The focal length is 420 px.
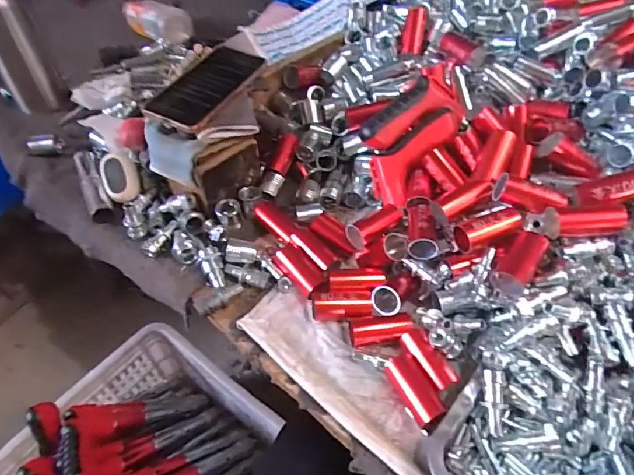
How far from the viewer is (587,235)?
0.409 metres

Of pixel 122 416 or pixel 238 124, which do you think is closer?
pixel 238 124

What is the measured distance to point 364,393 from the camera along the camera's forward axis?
1.348 ft

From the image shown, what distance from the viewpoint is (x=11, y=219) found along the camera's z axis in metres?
1.102

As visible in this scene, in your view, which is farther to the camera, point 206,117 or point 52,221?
point 52,221

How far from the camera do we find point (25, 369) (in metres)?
1.199

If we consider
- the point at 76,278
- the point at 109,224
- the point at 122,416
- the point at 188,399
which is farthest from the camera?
the point at 76,278

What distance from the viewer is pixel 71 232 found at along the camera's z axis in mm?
551

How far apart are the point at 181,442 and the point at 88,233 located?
1.499ft

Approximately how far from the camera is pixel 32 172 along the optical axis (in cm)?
57.6

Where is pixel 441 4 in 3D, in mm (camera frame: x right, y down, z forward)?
(198, -370, 669)

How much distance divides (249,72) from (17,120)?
396 mm

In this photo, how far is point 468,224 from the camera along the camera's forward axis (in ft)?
1.365

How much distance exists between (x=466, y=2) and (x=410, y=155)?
333mm

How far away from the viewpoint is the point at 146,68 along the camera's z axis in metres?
0.734

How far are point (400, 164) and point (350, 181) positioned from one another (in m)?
0.089

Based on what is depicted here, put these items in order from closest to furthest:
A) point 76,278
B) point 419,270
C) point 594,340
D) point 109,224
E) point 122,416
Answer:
1. point 594,340
2. point 419,270
3. point 109,224
4. point 122,416
5. point 76,278

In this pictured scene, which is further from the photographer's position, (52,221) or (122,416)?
(122,416)

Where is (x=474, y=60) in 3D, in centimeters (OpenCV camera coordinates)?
(21.0, -23.6, 56.5)

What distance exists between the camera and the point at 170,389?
3.032 feet

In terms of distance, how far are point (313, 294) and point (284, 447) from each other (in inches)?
8.95

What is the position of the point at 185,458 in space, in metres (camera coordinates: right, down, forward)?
(-0.229, 0.383, 0.735)

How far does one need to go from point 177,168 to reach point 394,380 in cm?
32.6
